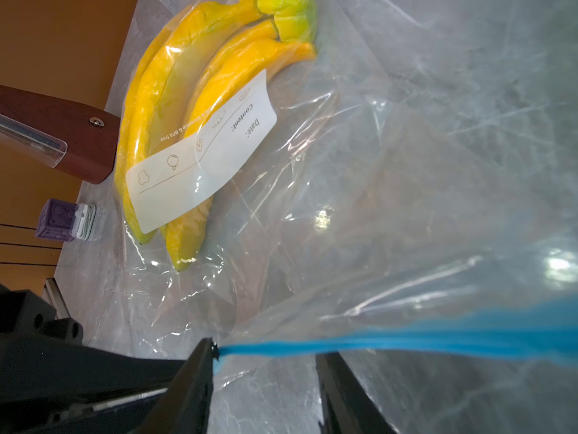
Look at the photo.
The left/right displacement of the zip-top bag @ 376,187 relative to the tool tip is 6 cm to the right.
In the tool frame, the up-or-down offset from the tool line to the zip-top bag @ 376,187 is 4 cm up.
